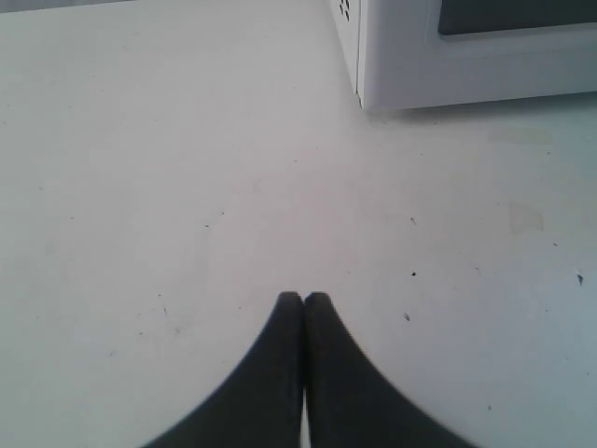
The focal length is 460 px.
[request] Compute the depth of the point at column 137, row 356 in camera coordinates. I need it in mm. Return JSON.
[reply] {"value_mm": 263}
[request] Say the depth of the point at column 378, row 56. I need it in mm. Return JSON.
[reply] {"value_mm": 389}
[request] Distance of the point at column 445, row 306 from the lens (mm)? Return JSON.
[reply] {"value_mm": 283}
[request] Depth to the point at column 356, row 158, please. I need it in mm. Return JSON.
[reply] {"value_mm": 398}
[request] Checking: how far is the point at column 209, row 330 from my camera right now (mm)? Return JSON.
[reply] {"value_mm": 276}
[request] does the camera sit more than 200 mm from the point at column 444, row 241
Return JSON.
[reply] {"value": true}
